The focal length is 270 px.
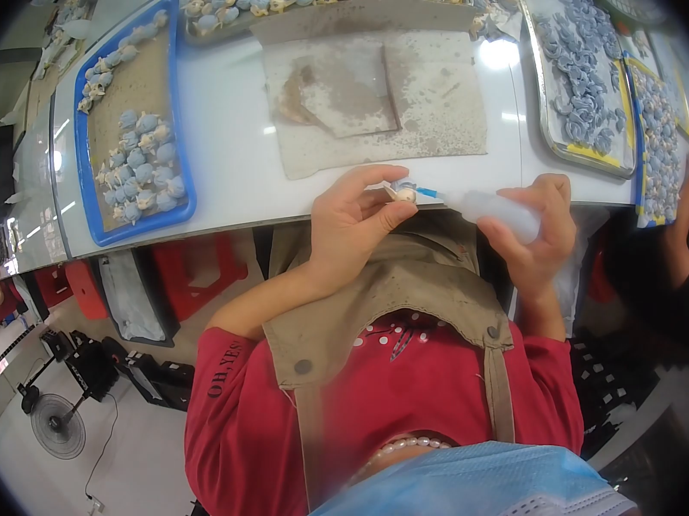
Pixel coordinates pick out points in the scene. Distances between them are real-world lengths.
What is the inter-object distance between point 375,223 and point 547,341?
10.73 inches

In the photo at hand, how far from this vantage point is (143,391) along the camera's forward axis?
1574mm

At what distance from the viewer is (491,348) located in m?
0.20

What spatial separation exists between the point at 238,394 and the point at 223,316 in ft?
0.46

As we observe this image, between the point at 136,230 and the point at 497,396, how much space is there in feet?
1.48

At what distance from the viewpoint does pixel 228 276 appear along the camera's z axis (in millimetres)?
981

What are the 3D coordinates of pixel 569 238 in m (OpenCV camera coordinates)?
(0.176, -0.015, 0.150)

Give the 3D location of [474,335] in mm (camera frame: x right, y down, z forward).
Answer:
(113, 67, 203)

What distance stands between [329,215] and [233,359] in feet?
0.58

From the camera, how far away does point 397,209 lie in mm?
214

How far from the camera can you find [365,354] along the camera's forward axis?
20.8 cm

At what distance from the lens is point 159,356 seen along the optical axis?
1470mm

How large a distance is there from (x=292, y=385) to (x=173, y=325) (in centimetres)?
74.6

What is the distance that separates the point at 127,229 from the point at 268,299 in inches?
9.40

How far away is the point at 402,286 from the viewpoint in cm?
20.5

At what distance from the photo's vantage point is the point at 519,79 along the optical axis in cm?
21.2

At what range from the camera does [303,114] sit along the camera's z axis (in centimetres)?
24.4

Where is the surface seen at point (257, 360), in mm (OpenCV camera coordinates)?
(-81, 96, 226)
